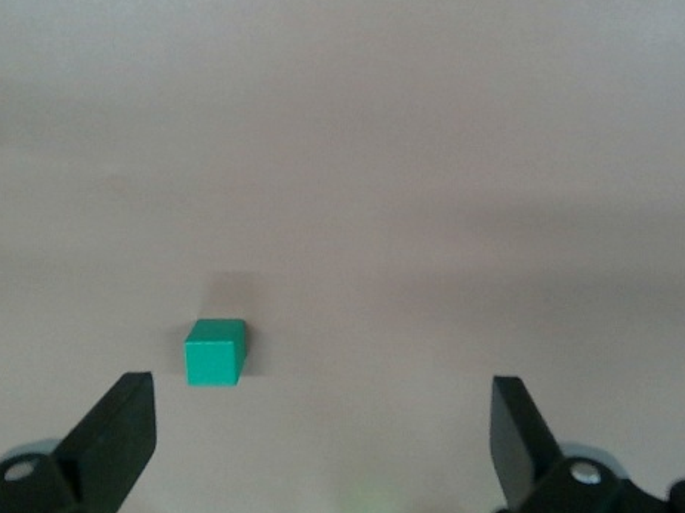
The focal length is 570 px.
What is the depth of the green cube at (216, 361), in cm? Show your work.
True size: about 6.5 cm
Opposite edges: (216, 320), (216, 385)
Size in pixels = 385 - 320 = 65 px
Depth = focal length * true size / size in pixels = 570 * 6.5 / 65 = 57.0 cm
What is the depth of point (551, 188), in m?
0.583
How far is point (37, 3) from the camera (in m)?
0.530
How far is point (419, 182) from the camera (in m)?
0.578
